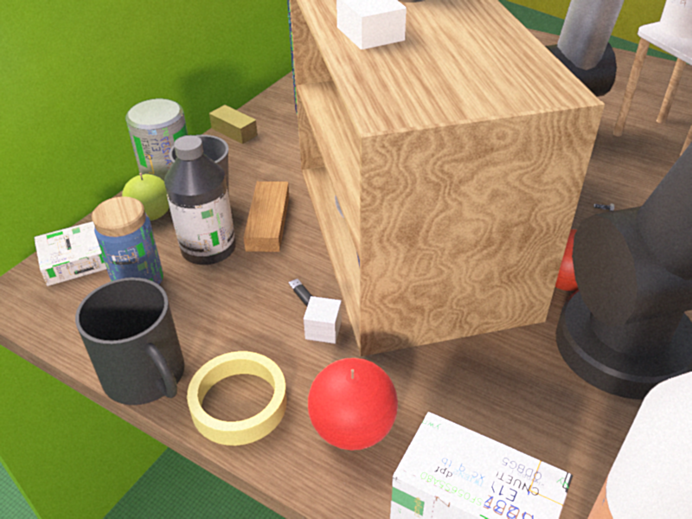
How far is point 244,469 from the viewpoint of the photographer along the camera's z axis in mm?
626

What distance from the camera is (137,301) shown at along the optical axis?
0.70m

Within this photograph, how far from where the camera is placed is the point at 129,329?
72.3 cm

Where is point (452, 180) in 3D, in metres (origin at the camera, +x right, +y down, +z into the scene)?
(0.093, -0.069, 0.591)

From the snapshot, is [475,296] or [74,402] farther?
[74,402]

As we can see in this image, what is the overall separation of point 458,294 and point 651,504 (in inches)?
13.04

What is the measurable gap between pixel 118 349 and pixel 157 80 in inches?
25.08

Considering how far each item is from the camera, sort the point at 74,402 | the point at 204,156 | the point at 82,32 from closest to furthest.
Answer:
the point at 204,156
the point at 82,32
the point at 74,402

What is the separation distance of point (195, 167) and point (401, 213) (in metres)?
0.28

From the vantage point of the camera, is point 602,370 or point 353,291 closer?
point 602,370

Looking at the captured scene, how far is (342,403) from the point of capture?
59.4 centimetres

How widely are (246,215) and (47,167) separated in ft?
1.07

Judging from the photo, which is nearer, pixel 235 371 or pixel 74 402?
pixel 235 371

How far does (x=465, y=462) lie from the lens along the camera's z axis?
1.769ft

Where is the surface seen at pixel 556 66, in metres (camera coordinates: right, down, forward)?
(0.195, -0.179, 0.627)

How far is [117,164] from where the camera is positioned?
111.2 cm

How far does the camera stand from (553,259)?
69.1 centimetres

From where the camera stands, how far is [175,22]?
1.11 metres

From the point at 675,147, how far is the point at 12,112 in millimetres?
947

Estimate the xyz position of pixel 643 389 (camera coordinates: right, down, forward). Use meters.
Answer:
(0.291, 0.127, 0.663)

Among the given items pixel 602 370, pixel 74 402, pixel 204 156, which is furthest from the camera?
pixel 74 402

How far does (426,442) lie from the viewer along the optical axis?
0.55 meters

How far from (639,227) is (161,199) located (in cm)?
56.8
